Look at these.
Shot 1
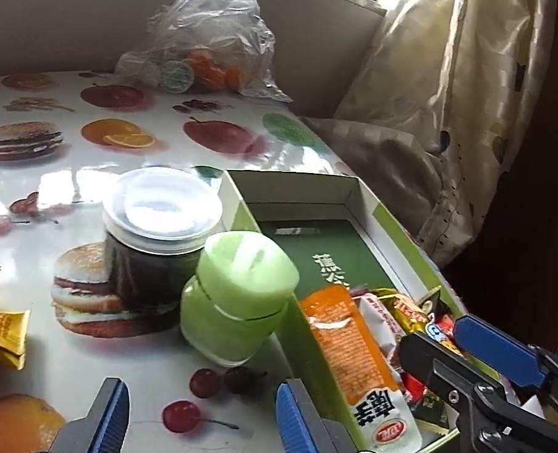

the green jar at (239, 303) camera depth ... 17.8 centimeters
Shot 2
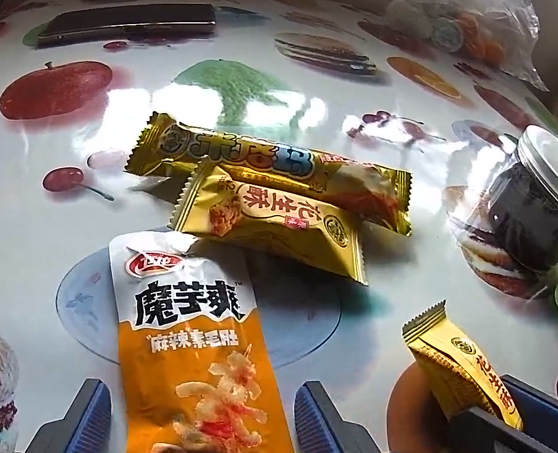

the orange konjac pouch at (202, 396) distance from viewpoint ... 10.6 centimeters
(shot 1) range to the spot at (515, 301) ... 79.9 centimeters
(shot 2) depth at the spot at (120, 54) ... 26.1 centimeters
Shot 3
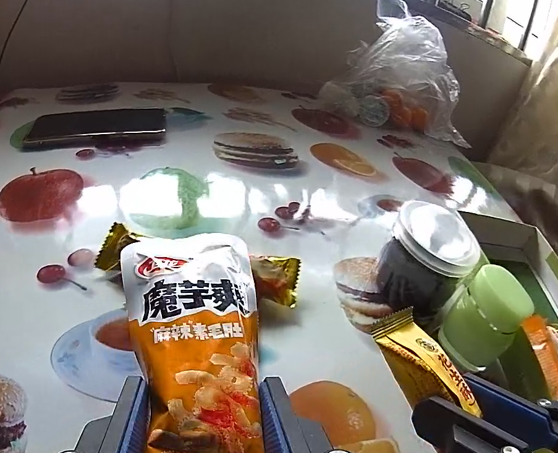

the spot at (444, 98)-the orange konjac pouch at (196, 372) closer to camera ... The orange konjac pouch at (196, 372)
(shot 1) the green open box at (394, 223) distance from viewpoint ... 33.9 centimeters
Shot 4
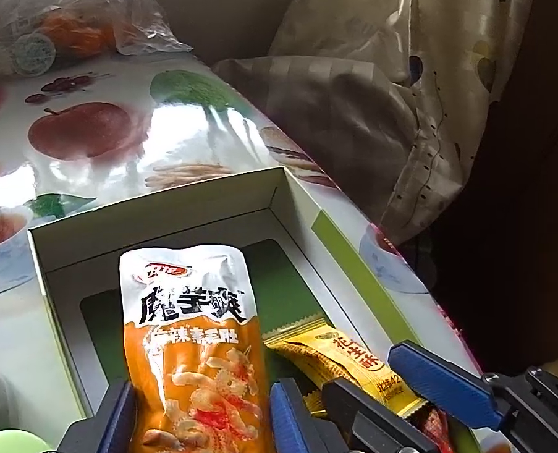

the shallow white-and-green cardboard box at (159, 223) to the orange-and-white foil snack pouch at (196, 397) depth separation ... 9.3 centimeters
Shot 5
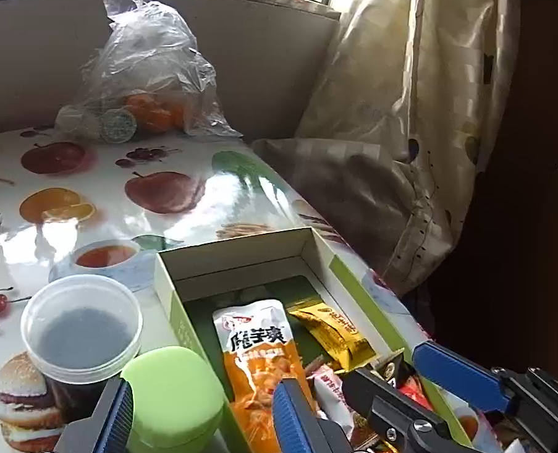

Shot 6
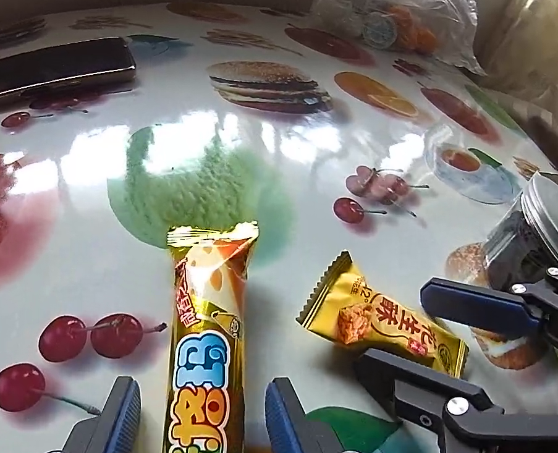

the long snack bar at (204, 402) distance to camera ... 9.5 centimeters
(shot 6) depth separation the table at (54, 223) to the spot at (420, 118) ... 17.1 centimeters
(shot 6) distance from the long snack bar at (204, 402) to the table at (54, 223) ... 10.9 centimeters
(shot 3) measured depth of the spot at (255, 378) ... 11.5 centimeters
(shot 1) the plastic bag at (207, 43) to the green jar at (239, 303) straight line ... 40.7 centimeters
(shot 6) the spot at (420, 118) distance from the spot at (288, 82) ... 12.3 centimeters
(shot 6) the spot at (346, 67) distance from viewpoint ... 34.8 centimeters
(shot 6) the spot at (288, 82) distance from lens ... 28.8 centimeters
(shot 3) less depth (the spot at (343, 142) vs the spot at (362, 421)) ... The spot at (362, 421)
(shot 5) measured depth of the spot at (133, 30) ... 38.5 centimeters
